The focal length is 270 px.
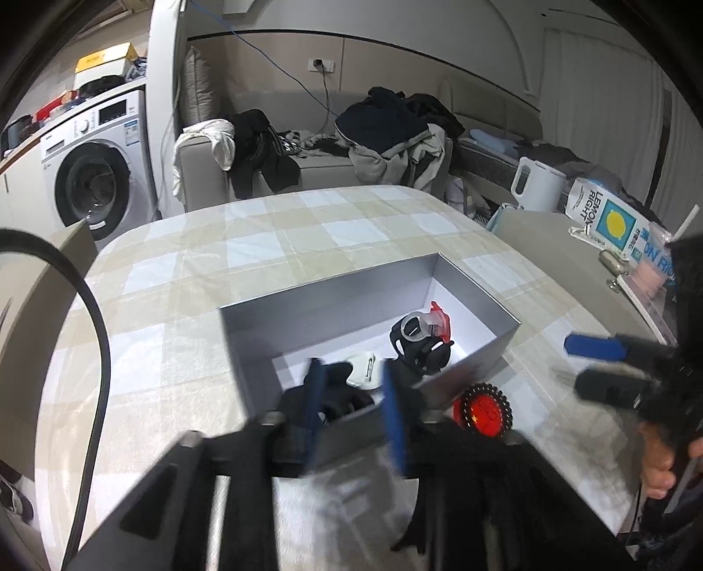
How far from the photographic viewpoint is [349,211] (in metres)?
0.441

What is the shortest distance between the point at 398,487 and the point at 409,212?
42.5 centimetres

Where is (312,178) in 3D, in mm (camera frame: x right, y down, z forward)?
(-163, -506, 1041)

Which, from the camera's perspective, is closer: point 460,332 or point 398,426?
point 398,426

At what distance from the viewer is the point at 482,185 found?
1663 millimetres

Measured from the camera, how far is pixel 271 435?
0.233ft

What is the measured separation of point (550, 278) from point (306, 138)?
126.2 cm

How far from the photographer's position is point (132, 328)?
0.207m

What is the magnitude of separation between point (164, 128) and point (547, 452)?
1433 mm

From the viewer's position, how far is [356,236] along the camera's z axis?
1.211ft

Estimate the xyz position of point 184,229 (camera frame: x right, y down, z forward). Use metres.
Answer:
(-0.269, -0.113, 0.365)

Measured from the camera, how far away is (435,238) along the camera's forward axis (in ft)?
1.278

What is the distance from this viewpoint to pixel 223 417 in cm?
16.2

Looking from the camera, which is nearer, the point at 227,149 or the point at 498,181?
the point at 227,149

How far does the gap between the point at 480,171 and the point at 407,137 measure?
88.0 centimetres

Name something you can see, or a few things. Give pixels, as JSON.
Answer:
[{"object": "white disc", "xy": [364, 371]}]

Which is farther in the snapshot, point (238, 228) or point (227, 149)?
point (227, 149)

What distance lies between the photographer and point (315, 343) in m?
0.215
